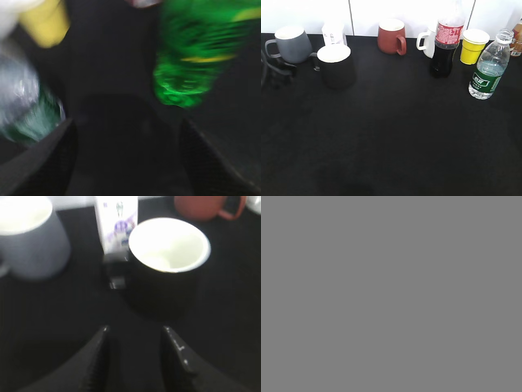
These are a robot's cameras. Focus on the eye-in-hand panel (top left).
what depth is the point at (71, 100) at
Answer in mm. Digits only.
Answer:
228
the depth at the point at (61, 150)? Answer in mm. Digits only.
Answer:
94
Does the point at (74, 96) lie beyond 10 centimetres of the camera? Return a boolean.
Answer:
True
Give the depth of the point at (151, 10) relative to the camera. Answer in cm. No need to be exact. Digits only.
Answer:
27
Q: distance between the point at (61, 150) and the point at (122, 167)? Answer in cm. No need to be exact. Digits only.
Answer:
11
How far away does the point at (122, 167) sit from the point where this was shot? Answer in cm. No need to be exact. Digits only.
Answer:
19
